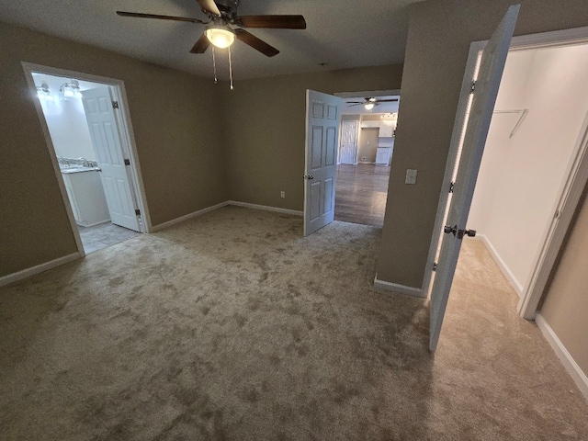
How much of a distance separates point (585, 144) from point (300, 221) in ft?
10.7

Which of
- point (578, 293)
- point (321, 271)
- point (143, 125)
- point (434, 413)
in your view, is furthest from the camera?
point (143, 125)

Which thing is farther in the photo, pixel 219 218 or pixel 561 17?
pixel 219 218

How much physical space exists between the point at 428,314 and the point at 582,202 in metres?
1.31

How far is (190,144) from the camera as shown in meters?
4.23

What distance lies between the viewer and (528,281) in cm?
199

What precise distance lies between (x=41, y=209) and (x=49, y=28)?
70.3 inches

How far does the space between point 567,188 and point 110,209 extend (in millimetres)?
5514

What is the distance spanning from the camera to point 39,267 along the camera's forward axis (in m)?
2.65

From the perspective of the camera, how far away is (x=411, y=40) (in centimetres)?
183

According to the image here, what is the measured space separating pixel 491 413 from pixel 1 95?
4510 mm

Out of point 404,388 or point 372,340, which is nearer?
point 404,388

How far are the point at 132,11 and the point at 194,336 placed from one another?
268 cm

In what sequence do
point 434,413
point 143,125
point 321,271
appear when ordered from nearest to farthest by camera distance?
point 434,413 → point 321,271 → point 143,125

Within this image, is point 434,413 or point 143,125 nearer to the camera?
point 434,413

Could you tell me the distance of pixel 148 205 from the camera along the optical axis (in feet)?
12.2

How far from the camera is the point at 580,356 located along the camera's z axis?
151 centimetres

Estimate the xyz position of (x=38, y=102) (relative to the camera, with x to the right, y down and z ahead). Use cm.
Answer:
(-262, -121, 249)

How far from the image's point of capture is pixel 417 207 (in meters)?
2.11

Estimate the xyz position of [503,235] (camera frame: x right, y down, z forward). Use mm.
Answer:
(2478, 179, 2875)

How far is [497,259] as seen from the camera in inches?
115

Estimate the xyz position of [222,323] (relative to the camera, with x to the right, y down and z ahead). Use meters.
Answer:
(-0.57, 0.83, 1.96)

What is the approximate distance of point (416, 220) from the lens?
2.14 m
